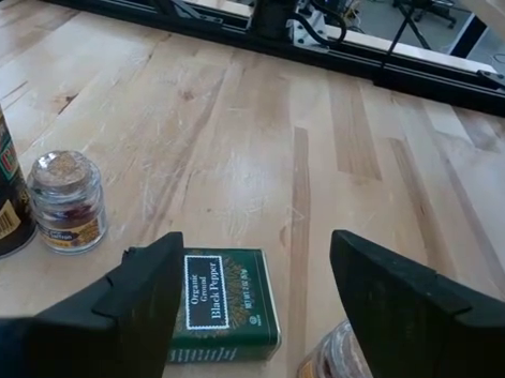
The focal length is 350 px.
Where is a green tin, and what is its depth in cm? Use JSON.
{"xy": [227, 331], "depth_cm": 17.1}
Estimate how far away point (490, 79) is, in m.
0.493
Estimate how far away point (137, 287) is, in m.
0.070
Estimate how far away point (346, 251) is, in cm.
9.3
